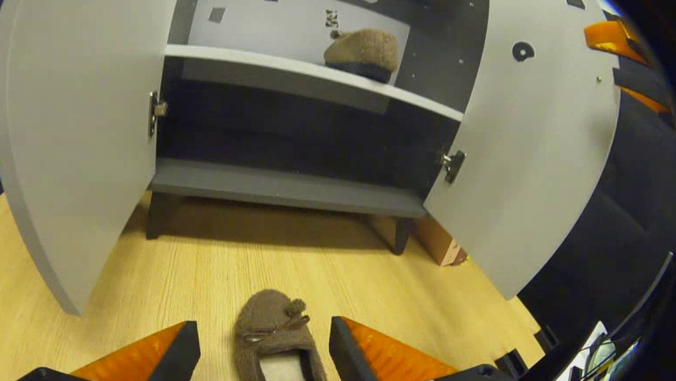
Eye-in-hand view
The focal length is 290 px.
Question: How much distance separates the camera from the light wooden floor at <54, 318>? Answer in a sentence.
Answer: That's 17.7cm.

Question: How much distance separates the camera from point <57, 337>? Answer in a sentence.
Answer: That's 15.9cm.

Question: How much distance separates the camera from point <327, 169>? Answer in a sentence.
Answer: That's 56.6cm.

Question: How much distance separates the camera from point <281, 100>? Answer in a sentence.
Answer: That's 61.8cm.

Question: How much distance separates the camera from point <69, 339>? Answer in a sentence.
Answer: That's 16.9cm.

Question: How much distance separates the camera from point <479, 331>? Answer in a sentence.
Answer: That's 44.8cm.

Question: Estimate the real-world distance between the light wooden floor at <54, 318> and point <327, 169>. Tell me briefly.
Answer: Roughly 55.3cm in a straight line.

